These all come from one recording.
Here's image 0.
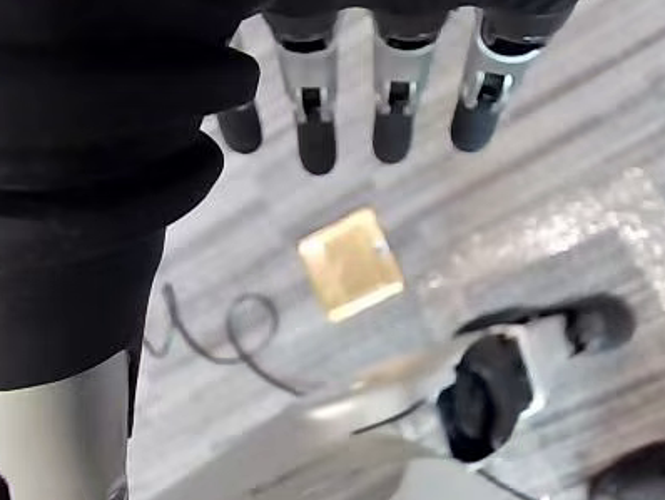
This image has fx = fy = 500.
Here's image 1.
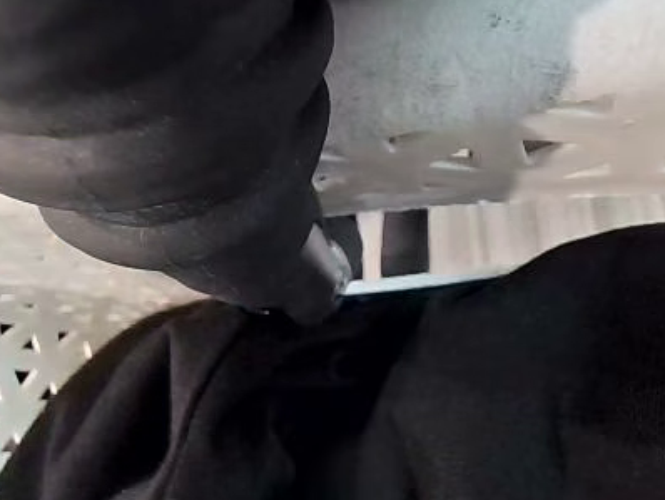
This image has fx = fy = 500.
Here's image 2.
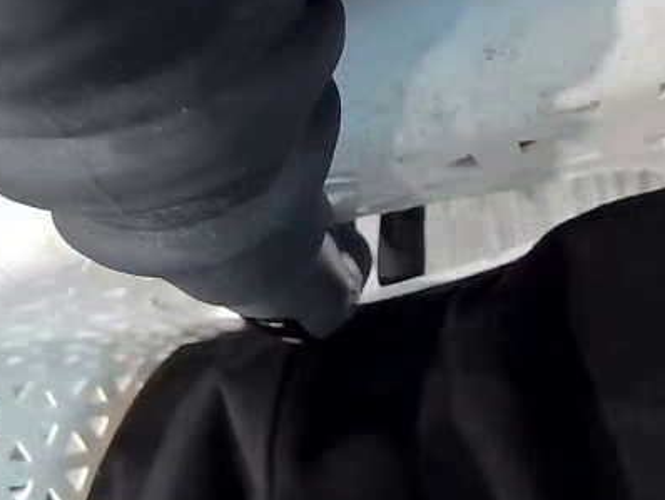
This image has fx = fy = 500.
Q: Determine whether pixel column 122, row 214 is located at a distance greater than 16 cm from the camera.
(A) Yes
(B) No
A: (B) No
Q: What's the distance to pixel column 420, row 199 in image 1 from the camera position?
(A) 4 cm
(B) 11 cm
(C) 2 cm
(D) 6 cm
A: (B) 11 cm
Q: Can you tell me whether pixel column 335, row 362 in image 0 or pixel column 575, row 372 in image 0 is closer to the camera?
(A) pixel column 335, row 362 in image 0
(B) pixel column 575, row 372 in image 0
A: (B) pixel column 575, row 372 in image 0
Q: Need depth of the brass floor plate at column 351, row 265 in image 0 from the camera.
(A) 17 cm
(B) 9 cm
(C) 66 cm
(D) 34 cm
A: (C) 66 cm
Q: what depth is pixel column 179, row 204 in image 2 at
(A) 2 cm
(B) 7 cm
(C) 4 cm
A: (B) 7 cm
